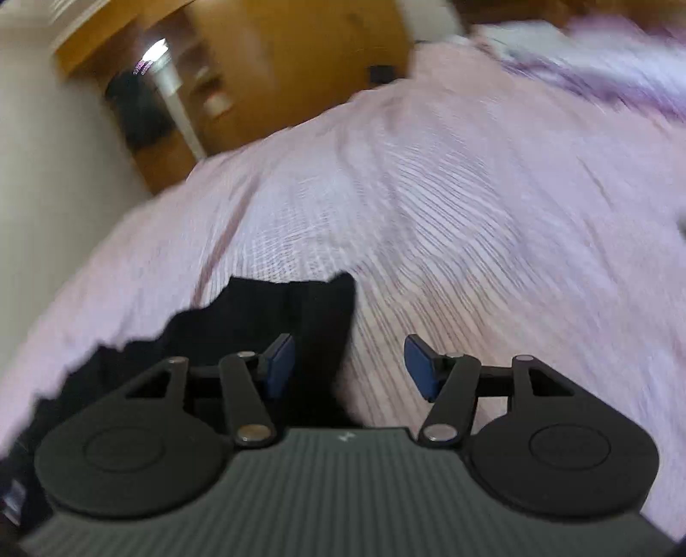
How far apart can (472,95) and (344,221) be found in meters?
0.488

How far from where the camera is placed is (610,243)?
0.588ft

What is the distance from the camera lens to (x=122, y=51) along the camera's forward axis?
7.187ft

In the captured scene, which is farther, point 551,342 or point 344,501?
point 551,342

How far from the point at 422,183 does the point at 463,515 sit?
340 mm

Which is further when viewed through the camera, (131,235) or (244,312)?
(131,235)

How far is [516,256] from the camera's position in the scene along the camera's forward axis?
20.3cm

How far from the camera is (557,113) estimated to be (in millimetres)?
370

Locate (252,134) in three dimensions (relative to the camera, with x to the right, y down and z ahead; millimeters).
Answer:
(-856, -1199, 2637)

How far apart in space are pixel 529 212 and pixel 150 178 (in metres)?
3.941

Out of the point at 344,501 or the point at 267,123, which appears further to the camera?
the point at 267,123

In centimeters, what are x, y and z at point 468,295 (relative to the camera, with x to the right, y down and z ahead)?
(7.9, 1.9, 19.8)

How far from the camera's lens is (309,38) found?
2220 mm

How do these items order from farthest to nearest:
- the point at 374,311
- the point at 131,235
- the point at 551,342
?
1. the point at 131,235
2. the point at 374,311
3. the point at 551,342

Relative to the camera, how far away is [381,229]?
1.006 feet

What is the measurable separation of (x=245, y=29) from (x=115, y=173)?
2082mm

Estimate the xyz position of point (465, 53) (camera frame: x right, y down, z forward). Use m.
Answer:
(0.415, -0.754, 0.893)

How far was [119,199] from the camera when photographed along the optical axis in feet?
9.050

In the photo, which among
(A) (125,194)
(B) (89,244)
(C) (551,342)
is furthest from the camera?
(A) (125,194)

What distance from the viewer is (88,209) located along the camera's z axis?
223.6 cm

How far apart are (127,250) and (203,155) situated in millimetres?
2599

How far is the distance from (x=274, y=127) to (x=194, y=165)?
1033 mm

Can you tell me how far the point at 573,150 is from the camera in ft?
0.944
